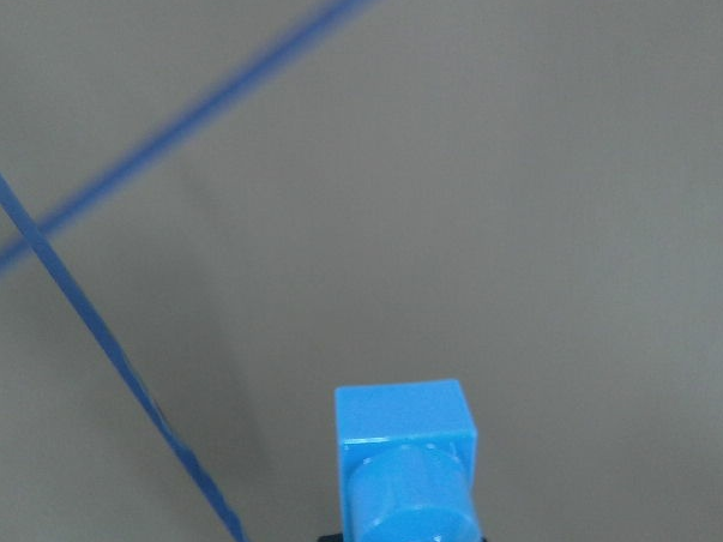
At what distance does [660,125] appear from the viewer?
0.893 feet

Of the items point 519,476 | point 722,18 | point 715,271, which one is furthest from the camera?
point 519,476

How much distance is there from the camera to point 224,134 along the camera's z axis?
11.08 inches

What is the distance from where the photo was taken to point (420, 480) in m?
0.118

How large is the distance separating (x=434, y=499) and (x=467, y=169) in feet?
0.647

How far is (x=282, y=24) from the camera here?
271mm

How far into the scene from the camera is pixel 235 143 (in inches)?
11.11

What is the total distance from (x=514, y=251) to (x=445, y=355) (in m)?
0.066

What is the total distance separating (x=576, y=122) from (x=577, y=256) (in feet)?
0.219

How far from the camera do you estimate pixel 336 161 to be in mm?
282

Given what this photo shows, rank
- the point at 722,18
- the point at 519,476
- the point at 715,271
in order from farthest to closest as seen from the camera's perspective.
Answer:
1. the point at 519,476
2. the point at 715,271
3. the point at 722,18

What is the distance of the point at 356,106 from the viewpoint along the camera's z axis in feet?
0.906

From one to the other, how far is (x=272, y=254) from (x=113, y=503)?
0.172 m

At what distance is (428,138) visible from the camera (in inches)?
10.97

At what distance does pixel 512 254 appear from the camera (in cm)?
28.7

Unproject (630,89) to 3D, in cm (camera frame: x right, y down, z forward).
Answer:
(13.1, -8.8, 27.0)

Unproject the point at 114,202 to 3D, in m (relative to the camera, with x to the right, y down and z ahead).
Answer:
(-0.128, -0.036, 0.289)

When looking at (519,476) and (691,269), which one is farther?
(519,476)

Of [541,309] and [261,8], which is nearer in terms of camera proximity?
[261,8]

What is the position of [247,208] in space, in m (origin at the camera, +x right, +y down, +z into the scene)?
(-0.059, -0.032, 0.287)

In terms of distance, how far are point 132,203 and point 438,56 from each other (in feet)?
0.562

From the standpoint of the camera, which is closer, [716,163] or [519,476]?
[716,163]
